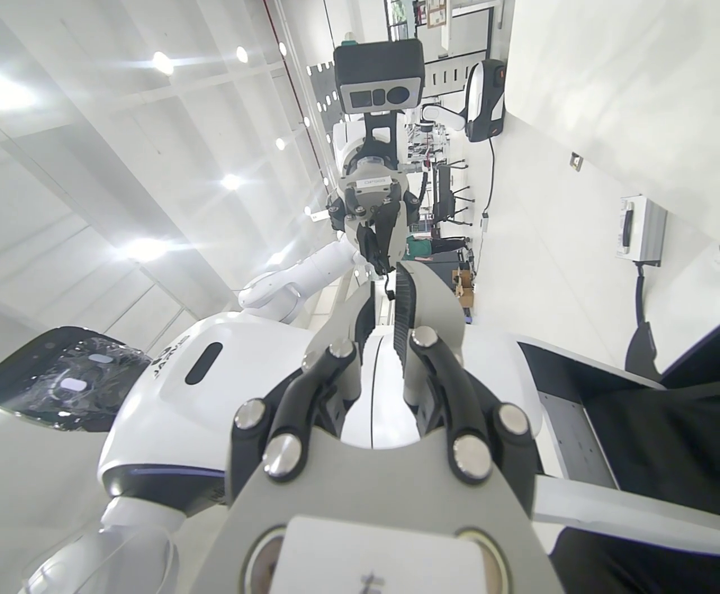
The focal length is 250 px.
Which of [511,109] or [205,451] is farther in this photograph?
[511,109]

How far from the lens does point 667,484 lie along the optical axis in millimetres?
379

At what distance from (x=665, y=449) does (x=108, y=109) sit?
17.546 feet

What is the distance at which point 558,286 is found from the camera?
1664mm

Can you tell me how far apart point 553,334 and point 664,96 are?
6.285ft

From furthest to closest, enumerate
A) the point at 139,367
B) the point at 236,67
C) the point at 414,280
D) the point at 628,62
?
the point at 236,67, the point at 139,367, the point at 628,62, the point at 414,280

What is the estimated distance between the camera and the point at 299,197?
21.229 ft

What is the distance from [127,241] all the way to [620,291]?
496.8cm

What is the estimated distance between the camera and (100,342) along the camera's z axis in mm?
451

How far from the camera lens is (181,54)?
398.0 cm

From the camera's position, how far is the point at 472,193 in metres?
4.133

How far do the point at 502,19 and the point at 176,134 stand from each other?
459.9 centimetres

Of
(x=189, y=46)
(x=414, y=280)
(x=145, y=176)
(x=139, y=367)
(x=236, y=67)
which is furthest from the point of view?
(x=236, y=67)

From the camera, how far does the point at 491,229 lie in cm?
325.5

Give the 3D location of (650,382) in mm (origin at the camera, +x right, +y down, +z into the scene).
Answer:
(488, 190, 455)

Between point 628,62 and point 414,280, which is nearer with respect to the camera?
point 414,280

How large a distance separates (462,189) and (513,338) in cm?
453.6

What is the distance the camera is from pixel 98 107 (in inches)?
120.63

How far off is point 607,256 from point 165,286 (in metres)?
4.977

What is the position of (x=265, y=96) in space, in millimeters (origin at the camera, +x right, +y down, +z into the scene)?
(-2533, -3954, 5458)

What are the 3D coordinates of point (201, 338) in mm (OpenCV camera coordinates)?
(-278, 93, 387)

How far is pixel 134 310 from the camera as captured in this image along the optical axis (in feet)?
11.224

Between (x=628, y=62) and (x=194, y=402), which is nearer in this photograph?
(x=628, y=62)
